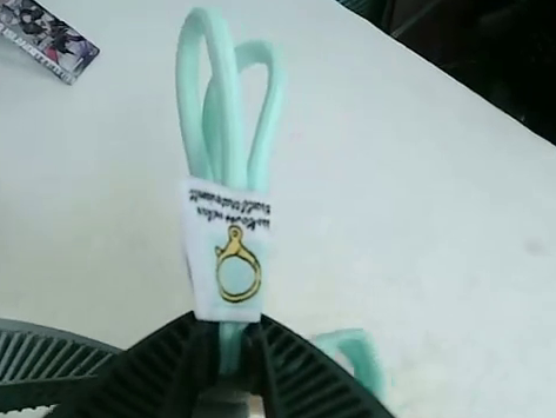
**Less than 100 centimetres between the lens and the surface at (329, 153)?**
yes

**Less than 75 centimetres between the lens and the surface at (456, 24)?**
no

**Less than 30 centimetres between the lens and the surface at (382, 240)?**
no

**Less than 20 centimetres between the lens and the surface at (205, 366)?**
yes

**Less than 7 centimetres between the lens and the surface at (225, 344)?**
no

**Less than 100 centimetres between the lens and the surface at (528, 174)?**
yes

